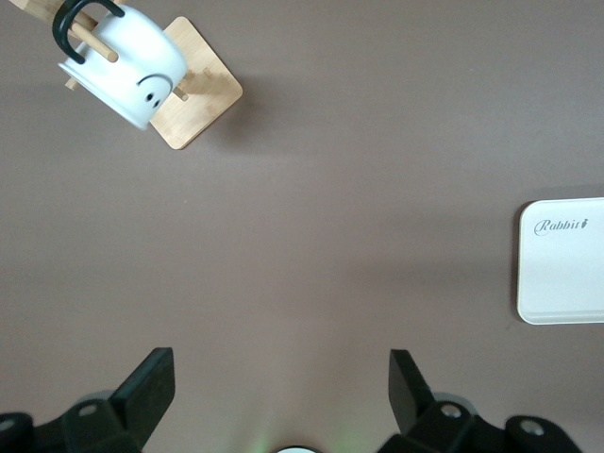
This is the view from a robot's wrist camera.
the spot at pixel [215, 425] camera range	28.6 inches
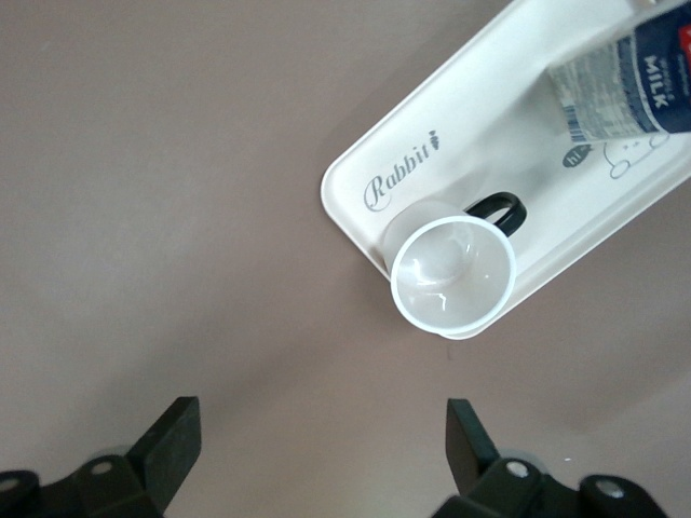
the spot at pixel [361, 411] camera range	18.1 inches
